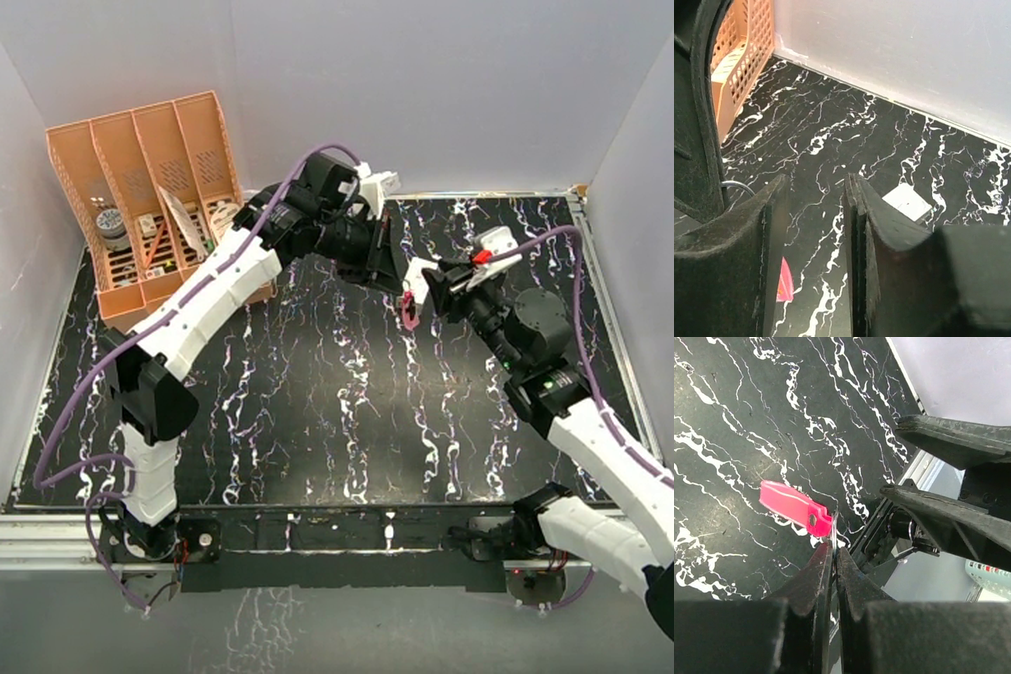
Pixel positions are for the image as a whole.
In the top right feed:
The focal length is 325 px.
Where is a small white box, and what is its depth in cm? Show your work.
Position in the image: (907, 201)
Opposite edges: (893, 189), (922, 216)
Size in pixels = √((922 - 893)² + (216 - 189)²) = 40 px
Real size ≈ 5.4 cm
Distance from the camera = focal length × real size / size in pixels = 325 × 5.4 / 40 = 43.9 cm
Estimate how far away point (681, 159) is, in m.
0.151
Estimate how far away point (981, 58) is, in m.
0.547
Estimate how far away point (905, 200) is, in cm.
45.2
